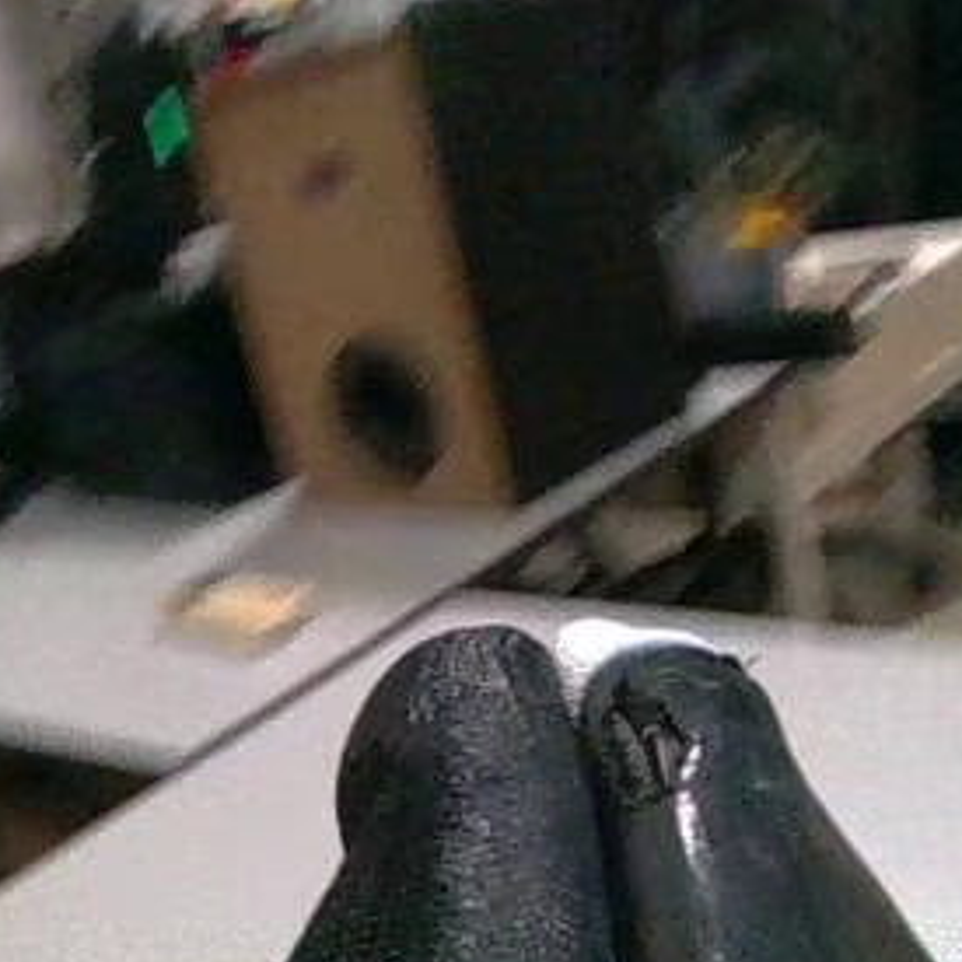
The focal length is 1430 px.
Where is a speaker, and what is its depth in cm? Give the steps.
Pixel: (439, 190)
Opposite edges: (417, 5), (465, 503)
Size in pixels = sqrt((465 - 417)**2 + (503 - 5)**2) = 500 px
Real size ~ 33.1 cm
Depth = focal length * real size / size in pixels = 1430 * 33.1 / 500 = 94.7 cm
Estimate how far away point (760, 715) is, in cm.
8.6
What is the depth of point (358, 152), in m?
0.957
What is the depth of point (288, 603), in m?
0.897
